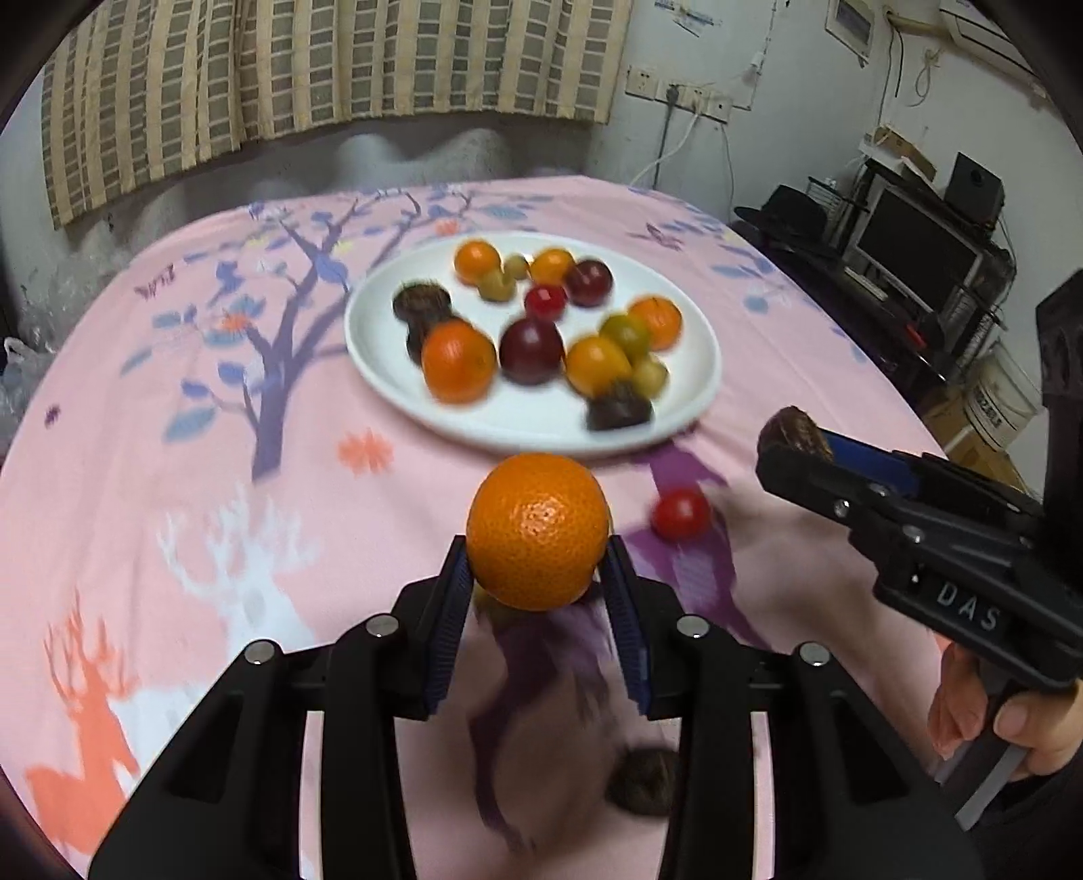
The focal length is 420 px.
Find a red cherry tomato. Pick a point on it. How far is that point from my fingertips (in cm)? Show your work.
Where the fingertips would meet: at (534, 554), depth ≈ 13.1 cm
Red cherry tomato: at (682, 512), depth ≈ 19.2 cm
Forward = object depth − fingertip depth = 19.2 − 13.1 = 6.1 cm
Right of the fingertips ≈ 7.2 cm
Down from the fingertips ≈ -0.3 cm
Distance = √(forward² + right² + down²) = √(6.1² + 7.2² + (-0.3)²) = 9.4 cm
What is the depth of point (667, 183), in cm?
95.4
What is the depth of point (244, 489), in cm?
18.7
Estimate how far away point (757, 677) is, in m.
0.06
